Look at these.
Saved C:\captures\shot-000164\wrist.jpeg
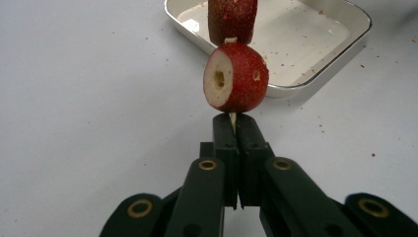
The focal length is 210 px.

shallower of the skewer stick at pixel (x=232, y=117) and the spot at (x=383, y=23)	skewer stick at pixel (x=232, y=117)
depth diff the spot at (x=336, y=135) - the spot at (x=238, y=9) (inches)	2.6
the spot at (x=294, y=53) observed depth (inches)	7.3
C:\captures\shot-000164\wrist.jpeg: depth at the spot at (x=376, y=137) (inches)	5.7
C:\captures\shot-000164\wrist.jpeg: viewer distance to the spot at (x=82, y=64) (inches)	6.8
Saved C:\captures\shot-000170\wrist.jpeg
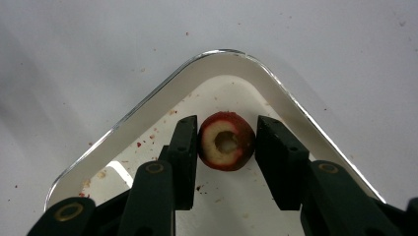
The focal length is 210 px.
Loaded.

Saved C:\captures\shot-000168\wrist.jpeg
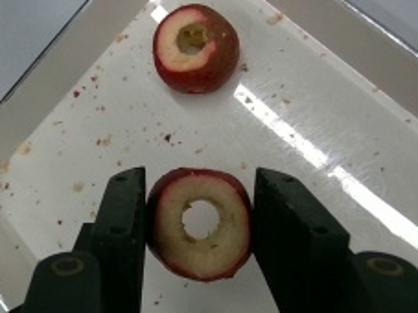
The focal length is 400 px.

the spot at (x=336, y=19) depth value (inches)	5.1
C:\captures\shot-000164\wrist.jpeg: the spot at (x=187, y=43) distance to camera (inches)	7.5
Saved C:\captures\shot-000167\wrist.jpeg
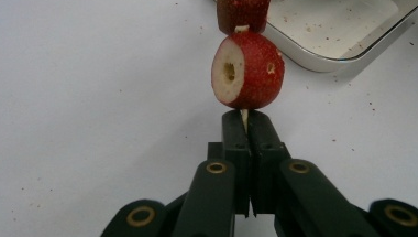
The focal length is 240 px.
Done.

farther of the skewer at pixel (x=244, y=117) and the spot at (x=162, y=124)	spot at (x=162, y=124)
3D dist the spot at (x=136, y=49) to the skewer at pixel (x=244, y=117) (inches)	4.3
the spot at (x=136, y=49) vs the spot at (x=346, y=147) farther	spot at (x=136, y=49)
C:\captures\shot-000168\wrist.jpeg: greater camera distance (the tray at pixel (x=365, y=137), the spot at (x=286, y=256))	tray at pixel (x=365, y=137)
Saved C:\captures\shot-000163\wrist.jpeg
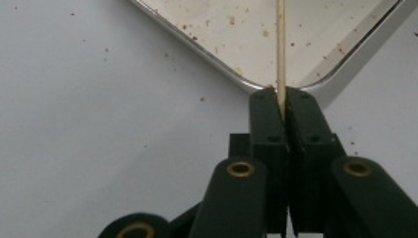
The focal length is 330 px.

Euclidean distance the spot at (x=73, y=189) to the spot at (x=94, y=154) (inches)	0.6
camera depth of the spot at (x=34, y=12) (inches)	7.4
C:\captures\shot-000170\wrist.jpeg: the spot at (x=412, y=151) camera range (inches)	4.1
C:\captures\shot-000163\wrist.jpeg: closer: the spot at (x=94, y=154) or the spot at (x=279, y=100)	spot at (x=279, y=100)
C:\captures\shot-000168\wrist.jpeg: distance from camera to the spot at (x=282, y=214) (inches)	3.3
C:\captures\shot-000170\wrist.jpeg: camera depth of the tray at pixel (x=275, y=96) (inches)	4.1
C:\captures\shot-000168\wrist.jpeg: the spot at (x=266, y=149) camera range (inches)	5.5
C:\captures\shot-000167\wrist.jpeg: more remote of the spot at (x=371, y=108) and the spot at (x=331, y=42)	spot at (x=331, y=42)
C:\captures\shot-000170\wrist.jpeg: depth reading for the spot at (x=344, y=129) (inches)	4.3
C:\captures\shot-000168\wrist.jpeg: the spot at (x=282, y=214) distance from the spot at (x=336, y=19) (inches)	3.0
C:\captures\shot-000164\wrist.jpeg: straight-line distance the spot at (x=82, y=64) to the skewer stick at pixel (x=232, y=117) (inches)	5.7
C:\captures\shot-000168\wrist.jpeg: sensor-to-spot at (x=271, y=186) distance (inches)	3.6
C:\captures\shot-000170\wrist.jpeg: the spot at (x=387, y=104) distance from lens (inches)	4.2
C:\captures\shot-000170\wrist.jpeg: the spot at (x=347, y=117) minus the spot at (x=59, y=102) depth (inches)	-1.3
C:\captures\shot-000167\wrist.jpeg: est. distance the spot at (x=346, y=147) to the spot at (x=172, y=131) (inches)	3.9
